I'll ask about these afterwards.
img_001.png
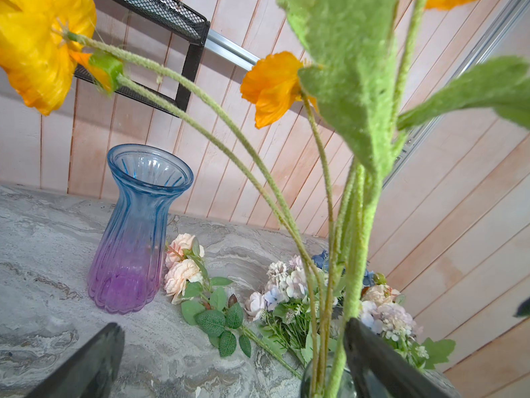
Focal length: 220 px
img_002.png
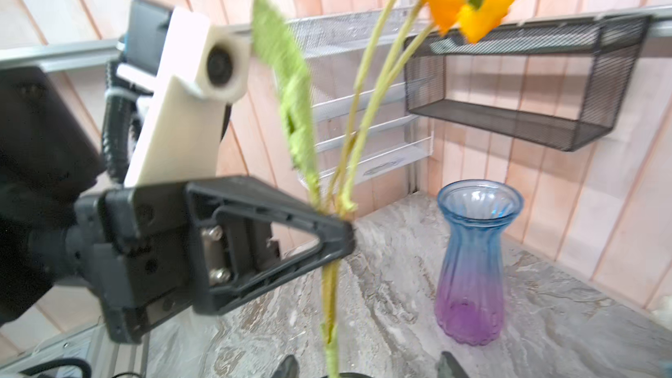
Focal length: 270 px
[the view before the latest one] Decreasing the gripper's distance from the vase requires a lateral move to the left.
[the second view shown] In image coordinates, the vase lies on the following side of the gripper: right.
